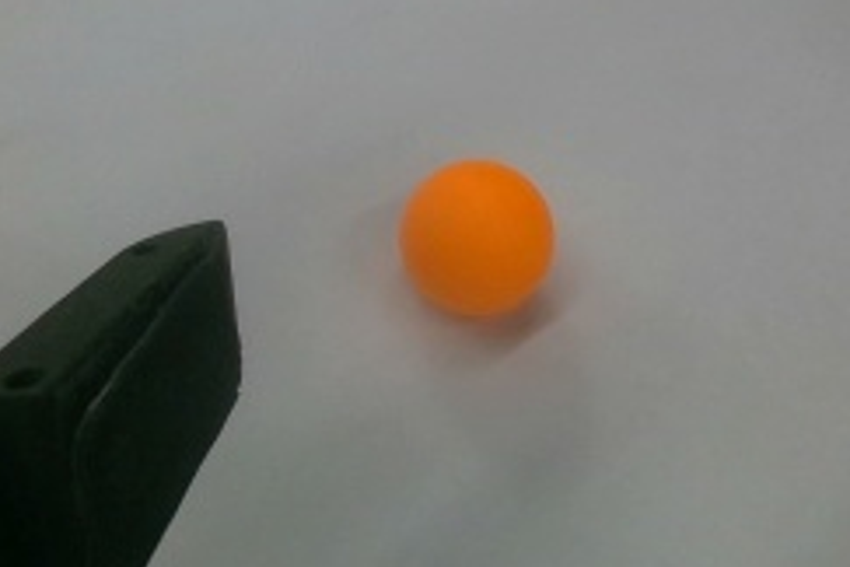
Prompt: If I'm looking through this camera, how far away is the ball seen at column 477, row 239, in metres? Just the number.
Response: 0.182

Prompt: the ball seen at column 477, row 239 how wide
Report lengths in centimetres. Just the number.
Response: 3.8

